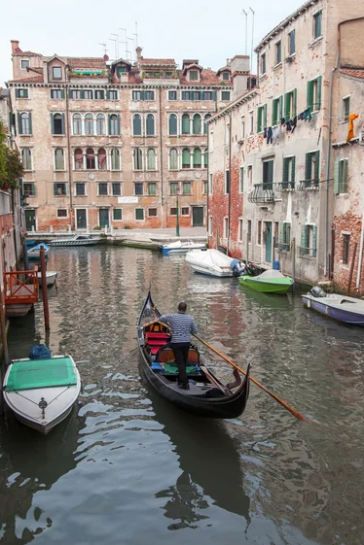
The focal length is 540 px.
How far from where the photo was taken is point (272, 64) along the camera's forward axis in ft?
60.8

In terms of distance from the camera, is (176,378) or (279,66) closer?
(176,378)

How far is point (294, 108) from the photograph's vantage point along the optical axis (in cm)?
1696

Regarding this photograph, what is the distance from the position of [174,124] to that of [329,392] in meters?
30.5

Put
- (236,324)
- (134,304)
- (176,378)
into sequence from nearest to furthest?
(176,378) < (236,324) < (134,304)

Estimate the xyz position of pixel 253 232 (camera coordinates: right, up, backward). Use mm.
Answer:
(2835, 1582, -21307)

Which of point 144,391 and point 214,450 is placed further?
point 144,391

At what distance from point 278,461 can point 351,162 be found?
985 centimetres

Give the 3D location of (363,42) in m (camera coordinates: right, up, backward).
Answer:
(5.03, 6.39, -14.80)

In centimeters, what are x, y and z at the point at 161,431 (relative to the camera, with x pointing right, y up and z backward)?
(-27, -208, -704)

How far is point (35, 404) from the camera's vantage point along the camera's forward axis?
22.3ft

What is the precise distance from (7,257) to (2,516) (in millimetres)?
9847

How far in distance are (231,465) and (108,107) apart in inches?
1276

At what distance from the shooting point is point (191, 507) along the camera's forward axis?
5.36 m

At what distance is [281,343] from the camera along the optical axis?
11.3 metres

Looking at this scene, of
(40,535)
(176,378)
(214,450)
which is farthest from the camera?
(176,378)

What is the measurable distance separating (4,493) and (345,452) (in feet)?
12.6

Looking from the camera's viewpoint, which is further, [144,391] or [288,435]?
[144,391]

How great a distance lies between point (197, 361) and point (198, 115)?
101 ft

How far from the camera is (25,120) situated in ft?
114

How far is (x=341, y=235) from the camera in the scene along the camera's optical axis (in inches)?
578

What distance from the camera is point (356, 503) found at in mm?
5277

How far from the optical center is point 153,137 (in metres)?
36.2
